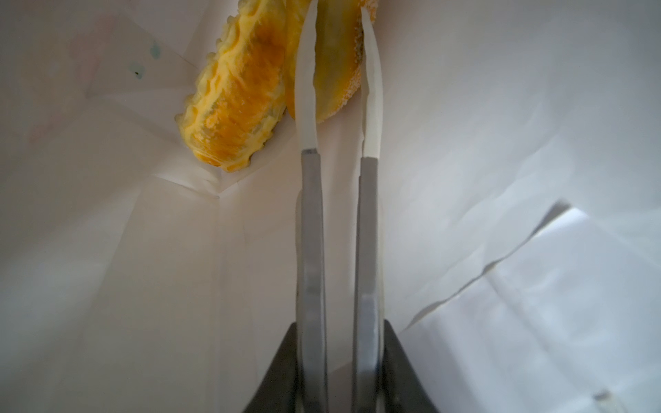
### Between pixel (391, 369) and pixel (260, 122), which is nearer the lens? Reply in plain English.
It's pixel (391, 369).

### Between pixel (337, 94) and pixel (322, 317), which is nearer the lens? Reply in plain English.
It's pixel (322, 317).

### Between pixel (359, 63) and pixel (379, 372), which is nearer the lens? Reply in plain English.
It's pixel (379, 372).

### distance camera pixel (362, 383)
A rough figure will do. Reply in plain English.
I'd estimate 7 cm.

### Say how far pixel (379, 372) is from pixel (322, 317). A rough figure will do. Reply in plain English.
About 2 cm.

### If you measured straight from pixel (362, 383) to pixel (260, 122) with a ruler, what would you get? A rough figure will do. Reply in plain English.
Straight line: 17 cm.

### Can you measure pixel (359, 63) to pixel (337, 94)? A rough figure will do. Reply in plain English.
2 cm or so.

